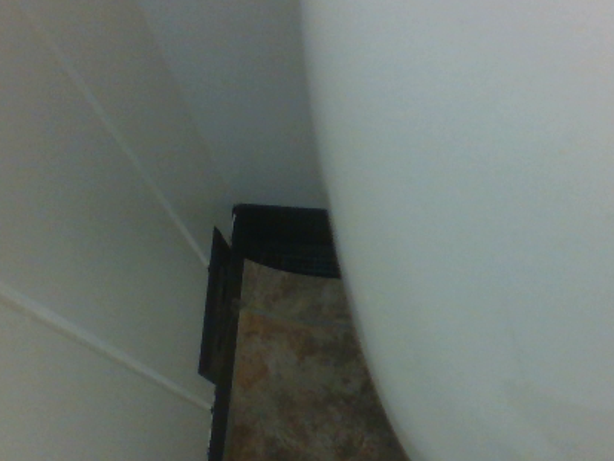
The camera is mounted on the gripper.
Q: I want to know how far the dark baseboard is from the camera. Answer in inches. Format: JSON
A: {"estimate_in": 29.5}
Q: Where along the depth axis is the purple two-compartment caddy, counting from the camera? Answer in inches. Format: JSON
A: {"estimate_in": null}
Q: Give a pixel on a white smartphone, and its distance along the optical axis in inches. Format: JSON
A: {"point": null, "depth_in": null}
